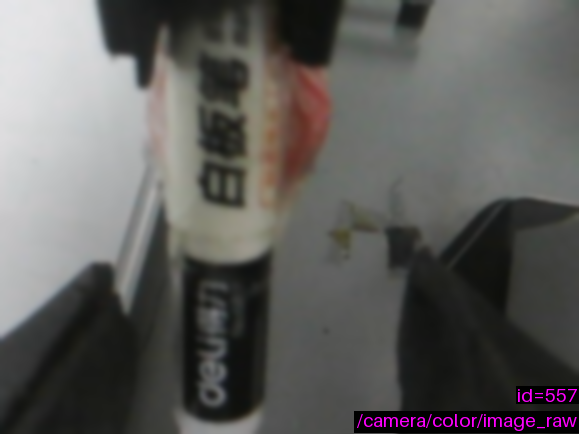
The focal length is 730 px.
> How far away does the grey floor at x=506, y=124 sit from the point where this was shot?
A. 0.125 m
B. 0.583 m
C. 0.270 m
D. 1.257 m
D.
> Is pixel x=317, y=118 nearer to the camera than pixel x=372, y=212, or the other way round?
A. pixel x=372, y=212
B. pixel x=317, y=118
B.
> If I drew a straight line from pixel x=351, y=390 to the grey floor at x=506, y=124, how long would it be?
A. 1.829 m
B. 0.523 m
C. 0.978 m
B.
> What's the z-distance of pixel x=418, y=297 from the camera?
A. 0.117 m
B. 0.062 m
A.
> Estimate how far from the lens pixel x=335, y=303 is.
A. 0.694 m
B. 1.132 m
B.
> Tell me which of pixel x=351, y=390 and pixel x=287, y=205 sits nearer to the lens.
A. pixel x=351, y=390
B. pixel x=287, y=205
B.
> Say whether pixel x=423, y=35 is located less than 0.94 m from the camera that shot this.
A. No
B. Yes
A.
